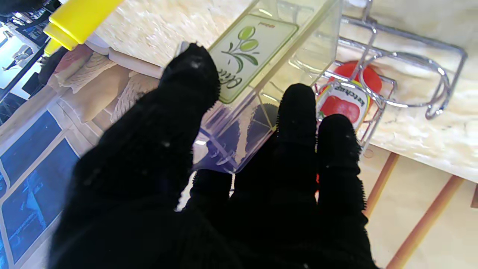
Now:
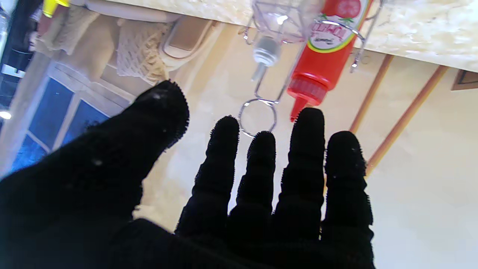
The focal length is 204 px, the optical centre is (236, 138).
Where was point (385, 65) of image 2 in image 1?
[391, 164]
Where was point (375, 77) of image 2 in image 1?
[379, 174]
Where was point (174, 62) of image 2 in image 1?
hidden
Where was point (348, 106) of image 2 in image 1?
hidden
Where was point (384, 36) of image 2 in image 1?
[390, 133]
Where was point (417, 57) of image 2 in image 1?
[428, 162]
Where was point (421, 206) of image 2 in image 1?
out of view
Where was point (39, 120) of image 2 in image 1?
[16, 150]
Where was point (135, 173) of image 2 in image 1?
on the gripper
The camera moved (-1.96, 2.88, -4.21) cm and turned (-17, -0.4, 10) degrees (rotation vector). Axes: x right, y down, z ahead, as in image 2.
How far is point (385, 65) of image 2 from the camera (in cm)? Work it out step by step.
In image 1: (391, 164)
Lens distortion: small
With the camera's turn undone = (391, 164) rotated by (17, 0.4, -10) degrees = (394, 75)
Shift in y = 75 − 65 = 10 px
Pixels from centre = 75 − 138 = -63 px
Depth = (focal length × move down − pixels from centre × move ahead) / shift = (204 × 2.88 − (-63) × (-4.21)) / 10 = (587.52 − 265.23) / 10 = 322.29 / 10 = 32.2 cm
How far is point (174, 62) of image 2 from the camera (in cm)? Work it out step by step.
In image 1: hidden, so can't triangulate
Depth by eye ≈ 46.0 cm
